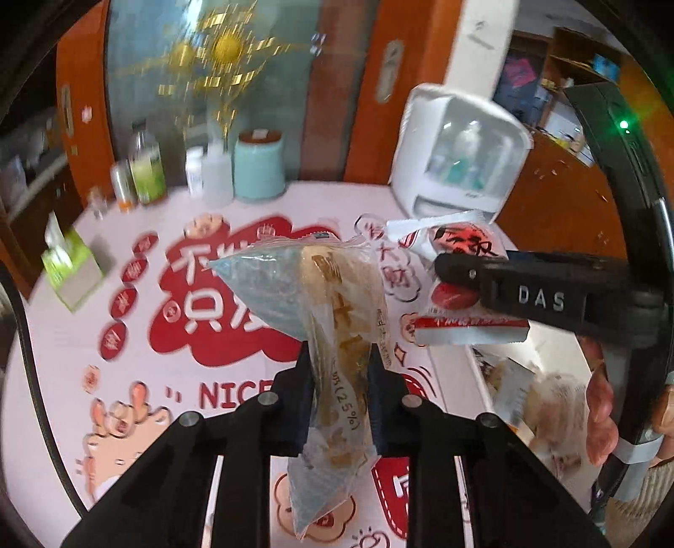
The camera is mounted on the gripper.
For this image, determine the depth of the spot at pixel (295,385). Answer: Somewhere near 3.5 inches.
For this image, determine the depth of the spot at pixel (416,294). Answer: Somewhere near 15.8 inches.
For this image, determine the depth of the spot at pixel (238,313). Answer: Somewhere near 12.9 inches.
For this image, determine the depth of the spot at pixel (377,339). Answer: Somewhere near 4.6 inches.
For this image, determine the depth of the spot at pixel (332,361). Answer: Somewhere near 4.0 inches.
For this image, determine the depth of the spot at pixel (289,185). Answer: Somewhere near 22.2 inches.
